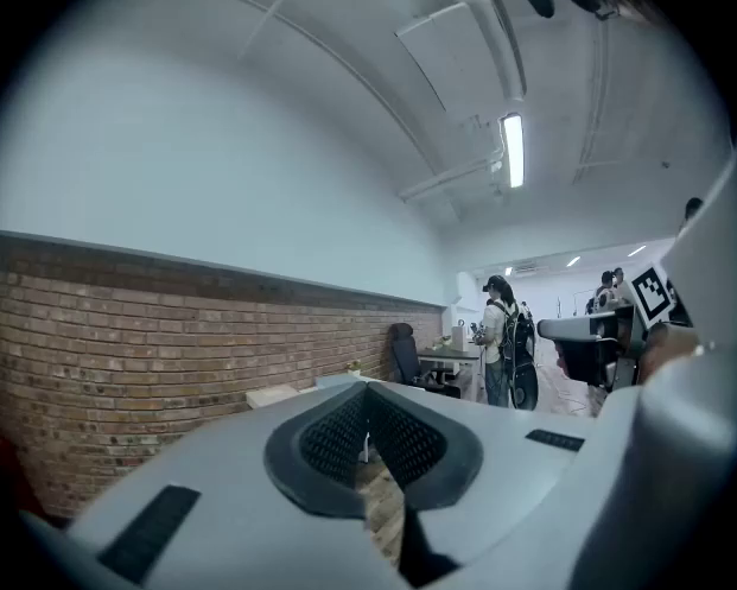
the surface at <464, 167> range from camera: 1.59 m.
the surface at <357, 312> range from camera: 1.51 m.
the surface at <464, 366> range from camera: 3.37 m.
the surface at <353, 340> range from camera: 1.43 m.
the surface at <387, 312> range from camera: 1.86 m.
